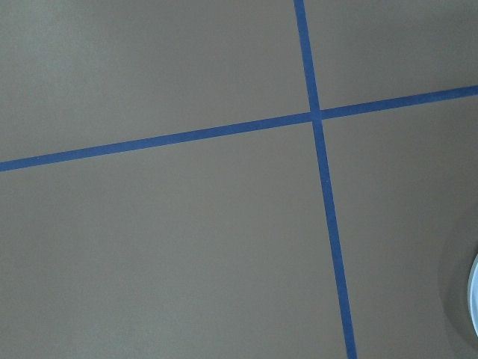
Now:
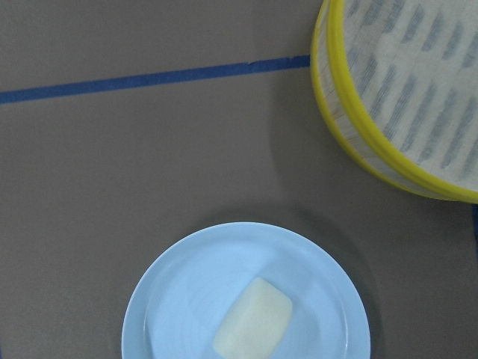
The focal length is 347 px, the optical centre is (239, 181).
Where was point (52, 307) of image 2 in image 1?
[392, 276]
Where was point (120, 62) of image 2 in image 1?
[438, 84]
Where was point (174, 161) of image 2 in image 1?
out of view
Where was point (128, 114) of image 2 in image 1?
[446, 124]
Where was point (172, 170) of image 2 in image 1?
out of view
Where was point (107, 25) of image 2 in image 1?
[425, 56]
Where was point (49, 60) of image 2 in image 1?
[381, 85]
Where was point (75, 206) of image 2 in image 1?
[407, 197]
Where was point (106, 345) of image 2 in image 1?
[436, 303]
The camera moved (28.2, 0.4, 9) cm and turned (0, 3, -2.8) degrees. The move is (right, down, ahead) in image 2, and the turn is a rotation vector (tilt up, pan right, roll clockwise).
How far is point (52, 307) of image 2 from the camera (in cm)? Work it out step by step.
In image 1: (392, 276)
Lens distortion: small
Without the rotation = (392, 276) rotated by (0, -3, 2.8) degrees = (366, 281)
Disparity in x = 366 - 52 = 314 px
Pixels from centre = 366 - 239 = 127 px
Depth = (focal length * move right - pixels from centre * move ahead) / disparity = (347 * 28.2 - 127 * 9) / 314 = (9785.4 - 1143) / 314 = 8642.4 / 314 = 27.5 cm
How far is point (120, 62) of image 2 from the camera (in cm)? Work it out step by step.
In image 1: (438, 84)
Lens distortion: small
Without the rotation = (438, 84) rotated by (0, -3, 2.8) degrees = (419, 96)
Disparity in x = 419 - 120 = 299 px
Pixels from centre = 419 - 239 = 180 px
Depth = (focal length * move right - pixels from centre * move ahead) / disparity = (347 * 28.2 - 180 * 9) / 299 = (9785.4 - 1620) / 299 = 8165.4 / 299 = 27.3 cm
